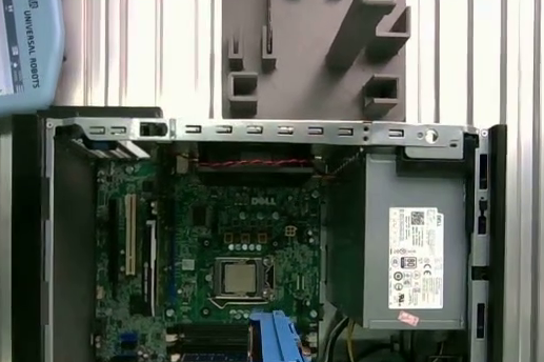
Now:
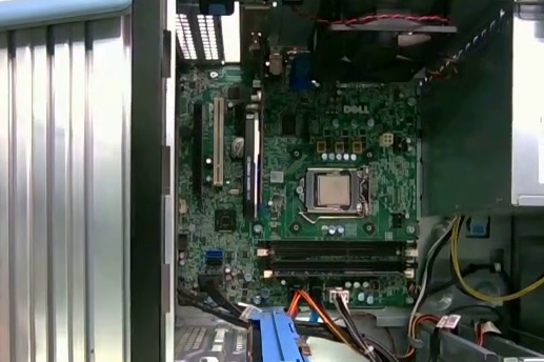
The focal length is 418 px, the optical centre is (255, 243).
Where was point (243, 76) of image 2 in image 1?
[156, 170]
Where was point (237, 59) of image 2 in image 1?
[148, 157]
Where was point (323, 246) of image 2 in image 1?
[231, 330]
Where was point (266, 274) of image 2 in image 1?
[174, 358]
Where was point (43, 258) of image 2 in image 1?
out of view
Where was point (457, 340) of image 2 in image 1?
out of view
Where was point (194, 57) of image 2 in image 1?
[108, 156]
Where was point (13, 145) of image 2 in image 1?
out of view
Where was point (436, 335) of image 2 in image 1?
out of view
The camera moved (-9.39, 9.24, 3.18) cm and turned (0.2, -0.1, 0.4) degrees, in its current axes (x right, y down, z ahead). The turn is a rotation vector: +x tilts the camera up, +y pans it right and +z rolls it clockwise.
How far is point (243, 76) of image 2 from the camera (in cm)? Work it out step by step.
Same point in image 1: (156, 170)
Lens distortion: small
Without the rotation = (156, 170) rotated by (-0.2, 0.1, -0.4) degrees = (156, 172)
Shift in y = 172 - 76 = 96 px
Pixels from centre = 172 - 243 = -71 px
Depth = (focal length * move down - pixels from centre * move ahead) / shift = (418 * 9.24 - (-71) * 3.18) / 96 = (3862.32 - (-225.78)) / 96 = 4088.1 / 96 = 42.6 cm
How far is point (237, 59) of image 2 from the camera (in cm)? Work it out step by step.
Same point in image 1: (148, 157)
Lens distortion: small
Without the rotation = (148, 157) rotated by (-0.2, 0.1, -0.4) degrees = (148, 159)
Shift in y = 159 - 59 = 100 px
Pixels from centre = 159 - 243 = -84 px
Depth = (focal length * move down - pixels from centre * move ahead) / shift = (418 * 9.24 - (-84) * 3.18) / 100 = (3862.32 - (-267.12)) / 100 = 4129.44 / 100 = 41.3 cm
